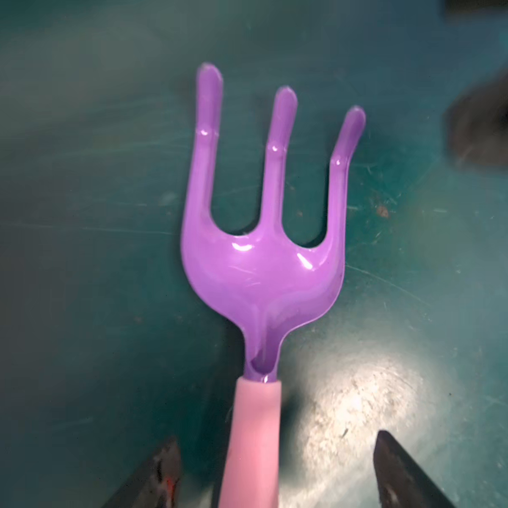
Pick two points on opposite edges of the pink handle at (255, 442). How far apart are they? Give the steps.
Real size ~ 1.9 cm
Edge pixels: (229, 442), (279, 443)
Size in the image = sqrt((279 - 229)**2 + (443 - 442)**2) = 50 px
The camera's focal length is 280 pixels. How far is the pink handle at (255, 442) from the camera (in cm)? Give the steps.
Depth = focal length * real size / size in the image = 280 * 1.9 / 50 = 10.6 cm
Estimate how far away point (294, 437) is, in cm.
11.8
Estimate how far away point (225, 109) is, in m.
0.127
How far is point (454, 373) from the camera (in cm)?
13.9
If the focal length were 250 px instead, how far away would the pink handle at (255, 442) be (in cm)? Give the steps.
Depth = focal length * real size / size in the image = 250 * 1.9 / 50 = 9.5 cm
